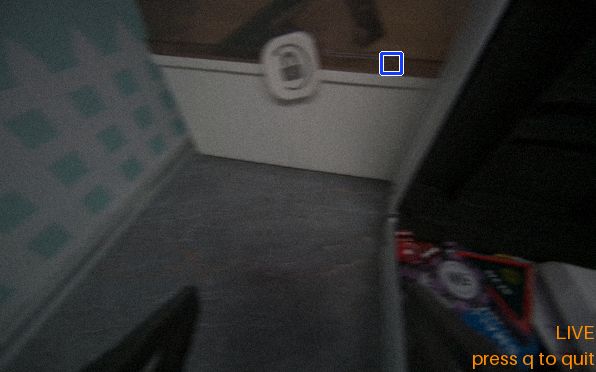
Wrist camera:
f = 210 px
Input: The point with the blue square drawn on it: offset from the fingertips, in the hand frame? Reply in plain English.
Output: Shift 0.075 m to the right, 0.091 m up and 0.133 m forward.
